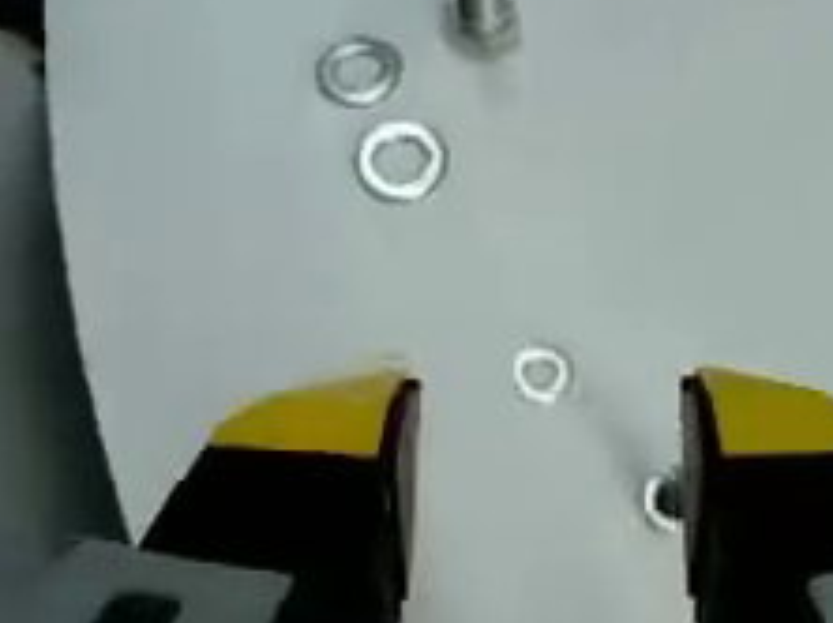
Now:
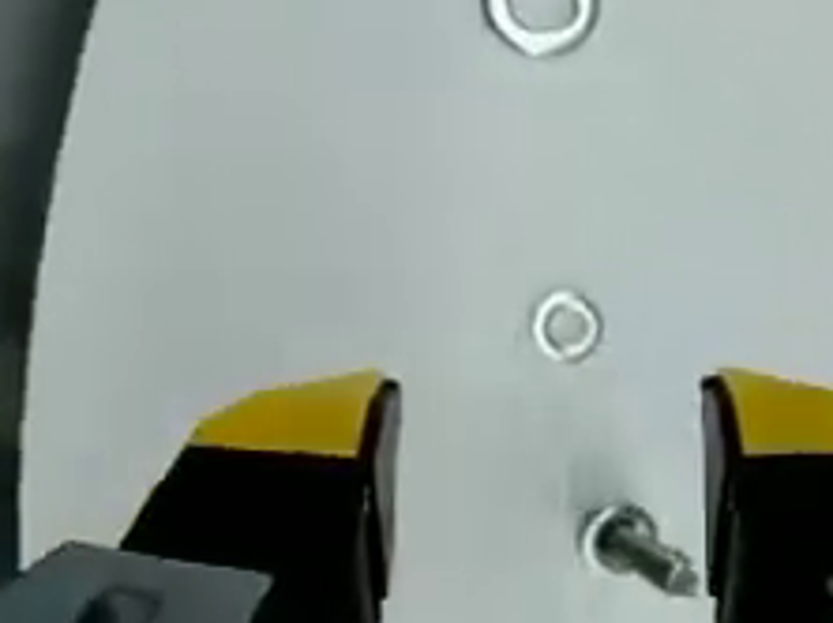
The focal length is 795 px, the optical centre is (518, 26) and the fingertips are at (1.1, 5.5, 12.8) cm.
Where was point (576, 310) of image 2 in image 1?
[546, 359]
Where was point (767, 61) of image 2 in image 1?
[589, 122]
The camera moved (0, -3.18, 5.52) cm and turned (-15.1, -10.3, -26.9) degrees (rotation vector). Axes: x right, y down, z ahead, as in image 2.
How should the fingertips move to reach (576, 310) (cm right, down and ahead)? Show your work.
Same point in image 1: (546, 359)
Lens distortion: noticeable, but triangulation still works here
With the camera's turn undone = (546, 359) rotated by (15.1, 10.3, 26.9) degrees = (581, 151)
Parallax in y = 151 - 310 = -159 px
Pixels from centre = 151 - 26 = 125 px
Depth = (focal length · move down - pixels from centre · move ahead) / parallax = (795 · (-3.18) - 125 · 5.52) / (-159) = (-2528.1 - 690) / (-159) = -3218.1 / (-159) = 20.2 cm
Right of the camera ≈ 1.6 cm
Down from the camera ≈ 7.6 cm
Offset = (right, down, depth) - fingertips = (1.6, 7.6, 20.2) - (1.1, 5.5, 12.8) = (0.5, 2.1, 7.4) cm
Between the fingers? no
